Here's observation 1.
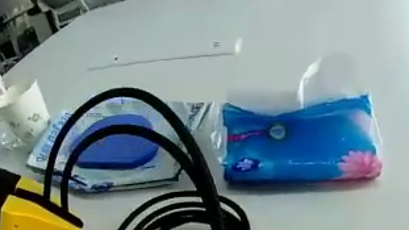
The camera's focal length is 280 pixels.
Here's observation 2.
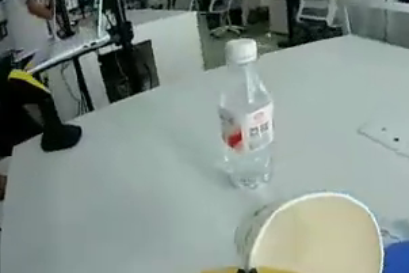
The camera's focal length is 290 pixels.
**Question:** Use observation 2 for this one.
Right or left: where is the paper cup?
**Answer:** right

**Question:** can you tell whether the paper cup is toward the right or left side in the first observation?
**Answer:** left

